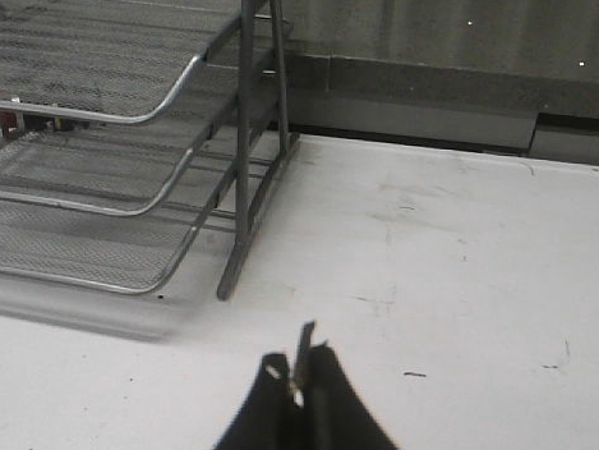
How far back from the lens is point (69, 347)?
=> Close to 43.9 cm.
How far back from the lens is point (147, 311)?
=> Close to 47.3 cm.
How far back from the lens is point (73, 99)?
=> Close to 40.6 cm.
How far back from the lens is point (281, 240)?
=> Close to 55.5 cm.
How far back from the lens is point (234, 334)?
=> Close to 45.7 cm.
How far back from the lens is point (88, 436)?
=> Close to 38.0 cm.
